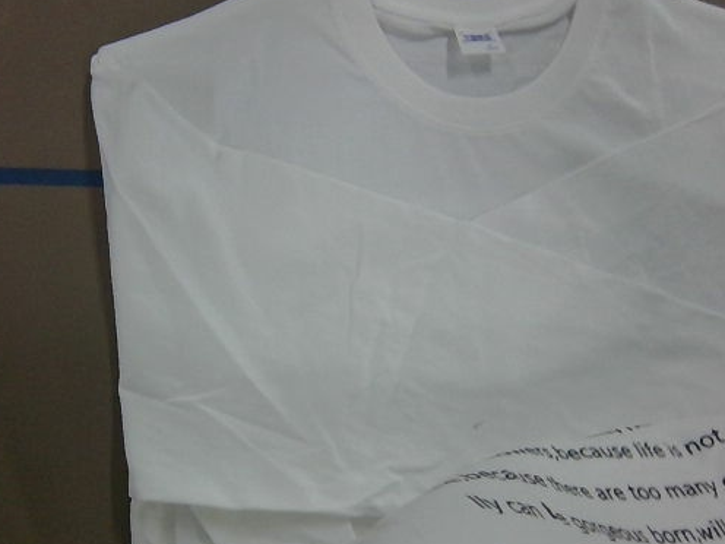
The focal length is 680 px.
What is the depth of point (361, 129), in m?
0.429
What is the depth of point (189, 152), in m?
0.410
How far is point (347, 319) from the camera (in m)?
0.411
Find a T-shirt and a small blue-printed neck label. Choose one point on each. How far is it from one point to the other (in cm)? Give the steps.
T-shirt: at (431, 228), depth ≈ 42.7 cm
Small blue-printed neck label: at (483, 40), depth ≈ 44.9 cm
Difference in the image plane ≈ 13.4 cm
Depth difference = 44.9 - 42.7 = 2.2 cm
Total distance = sqrt(difference in the image plane^2 + depth difference^2) = sqrt(13.4^2 + 2.2^2) = 13.6 cm
